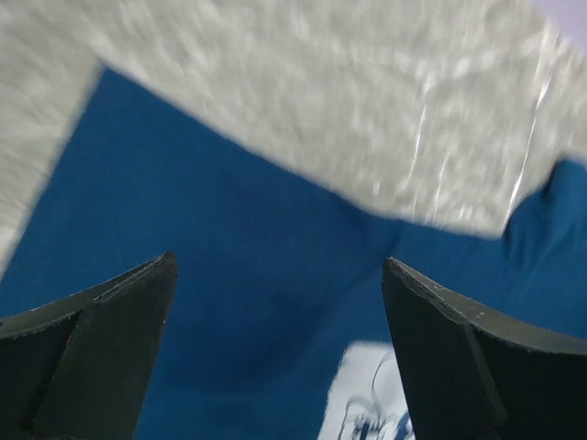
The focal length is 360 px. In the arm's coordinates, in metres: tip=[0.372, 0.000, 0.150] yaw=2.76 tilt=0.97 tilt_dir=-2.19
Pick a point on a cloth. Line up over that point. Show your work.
Cloth: at (278, 298)
Spot straight below the gripper: (228, 253)
Error right in the picture ~ 0.041 m
Error up in the picture ~ -0.037 m
Picture right, in the arm's axes = (cos(yaw), sin(yaw)) = (cos(2.76), sin(2.76)) = (-0.928, 0.372)
Picture up, in the arm's axes = (-sin(yaw), cos(yaw)) = (-0.372, -0.928)
Move = error right * picture right + error up * picture up = 0.041 * (-0.928, 0.372) + (-0.037) * (-0.372, -0.928) = (-0.024, 0.050) m
Goal = tip + move = (0.372, 0.000) + (-0.024, 0.050) = (0.348, 0.050) m
Distance to move = sqrt((-0.024)**2 + 0.050**2) = 0.055 m
Already lined up (within 0.02 m)? 0.055 >= 0.02, so no
